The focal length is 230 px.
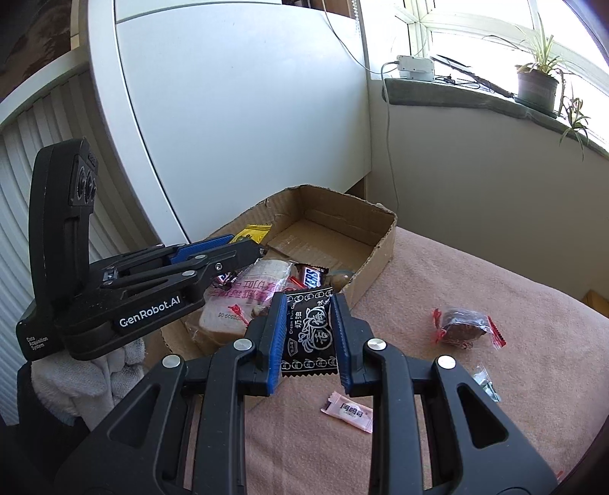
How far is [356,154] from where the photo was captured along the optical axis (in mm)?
654

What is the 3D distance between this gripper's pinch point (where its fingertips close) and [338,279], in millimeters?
120

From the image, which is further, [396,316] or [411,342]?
[396,316]

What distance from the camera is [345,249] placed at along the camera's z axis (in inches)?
11.98

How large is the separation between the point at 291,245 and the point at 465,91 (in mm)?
582

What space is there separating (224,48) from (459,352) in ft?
1.633

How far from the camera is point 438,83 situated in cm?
44.7

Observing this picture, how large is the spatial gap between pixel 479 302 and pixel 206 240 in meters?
0.288

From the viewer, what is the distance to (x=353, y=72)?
1.664 ft

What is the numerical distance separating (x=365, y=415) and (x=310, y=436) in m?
0.049

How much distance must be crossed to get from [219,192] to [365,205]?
234 millimetres

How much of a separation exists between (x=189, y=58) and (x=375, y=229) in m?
0.355

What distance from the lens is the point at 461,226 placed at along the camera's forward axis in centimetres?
61.2

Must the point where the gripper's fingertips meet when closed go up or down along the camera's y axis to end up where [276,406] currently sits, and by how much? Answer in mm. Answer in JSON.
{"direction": "down", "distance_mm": 108}

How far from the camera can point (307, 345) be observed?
10.4cm

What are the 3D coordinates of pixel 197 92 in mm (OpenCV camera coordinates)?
(-156, -214, 263)

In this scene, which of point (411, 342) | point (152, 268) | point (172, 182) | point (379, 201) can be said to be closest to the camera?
point (152, 268)

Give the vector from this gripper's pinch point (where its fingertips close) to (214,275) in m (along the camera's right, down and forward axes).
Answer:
(-0.057, -0.015, 0.006)

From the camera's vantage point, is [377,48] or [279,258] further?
[377,48]

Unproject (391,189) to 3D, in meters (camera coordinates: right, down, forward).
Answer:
(0.283, -0.169, 0.728)

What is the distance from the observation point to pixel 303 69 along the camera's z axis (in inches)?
15.37

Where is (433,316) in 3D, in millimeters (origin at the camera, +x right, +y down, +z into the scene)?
(135, 80, 211)

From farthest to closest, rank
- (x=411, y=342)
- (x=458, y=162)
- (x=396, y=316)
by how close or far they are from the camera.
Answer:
(x=458, y=162), (x=396, y=316), (x=411, y=342)

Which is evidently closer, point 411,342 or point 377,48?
point 411,342

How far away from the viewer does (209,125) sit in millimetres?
303

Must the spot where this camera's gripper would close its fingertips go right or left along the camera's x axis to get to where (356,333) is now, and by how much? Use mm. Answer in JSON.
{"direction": "right", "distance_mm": 19}

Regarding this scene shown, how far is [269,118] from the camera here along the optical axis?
0.385 metres
